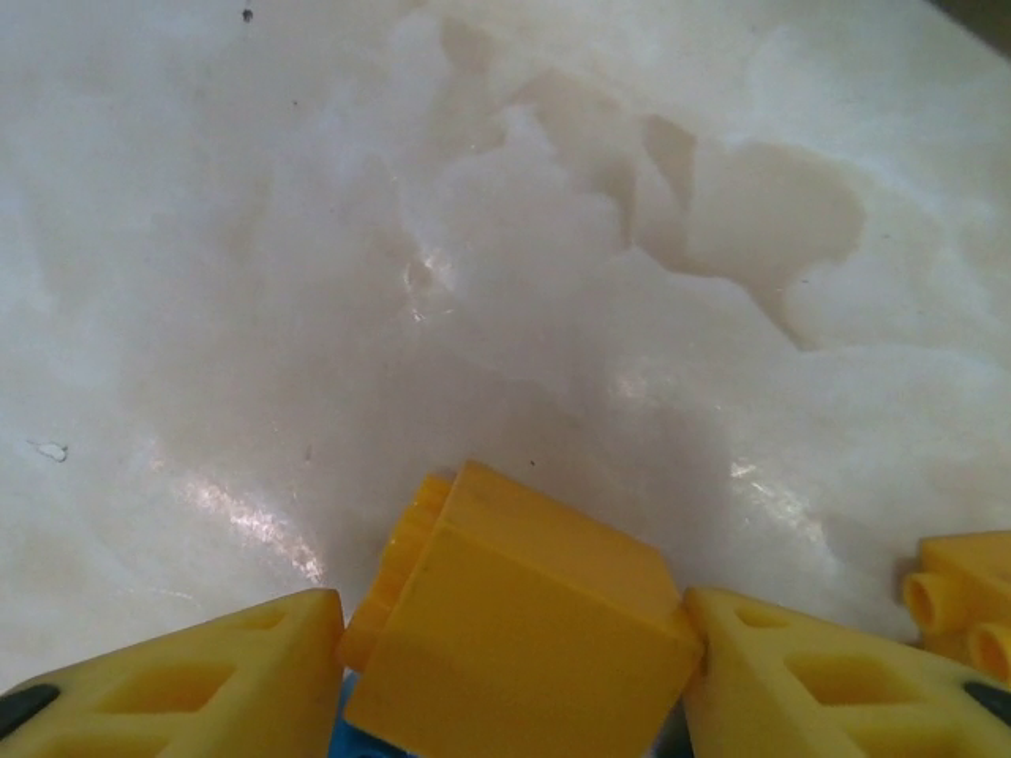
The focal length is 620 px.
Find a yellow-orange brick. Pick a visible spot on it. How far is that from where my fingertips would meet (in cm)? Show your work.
Where the fingertips would meet: at (509, 620), depth: about 9.3 cm
Yellow-orange brick: at (529, 665), depth: about 8.0 cm
Ahead = object depth - fingertip depth = 8.0 - 9.3 = -1.3 cm
Right of the fingertips: about 0.3 cm
Down from the fingertips: about 0.1 cm
Distance = sqrt(ahead^2 + right^2 + down^2) = sqrt((-1.3)^2 + 0.3^2 + 0.1^2) = 1.3 cm
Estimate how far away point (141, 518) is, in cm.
11.3
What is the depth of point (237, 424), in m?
0.110
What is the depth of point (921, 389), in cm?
10.4
